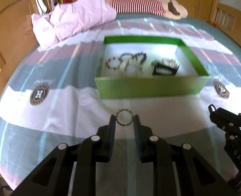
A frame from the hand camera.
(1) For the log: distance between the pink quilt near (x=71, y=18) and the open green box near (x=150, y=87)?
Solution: Approx. 23.2 in.
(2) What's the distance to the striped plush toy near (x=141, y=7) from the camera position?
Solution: Approx. 28.9 in.
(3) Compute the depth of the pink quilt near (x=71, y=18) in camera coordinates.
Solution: Approx. 17.6 in.
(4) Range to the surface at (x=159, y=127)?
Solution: Approx. 8.5 in.
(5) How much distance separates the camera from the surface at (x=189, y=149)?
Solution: Approx. 2.5 in.
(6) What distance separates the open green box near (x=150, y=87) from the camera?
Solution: Approx. 9.0 in.
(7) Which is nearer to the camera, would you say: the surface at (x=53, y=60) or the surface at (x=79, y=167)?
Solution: The surface at (x=79, y=167).
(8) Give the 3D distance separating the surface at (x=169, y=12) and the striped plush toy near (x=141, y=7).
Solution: Approx. 10.3 in.
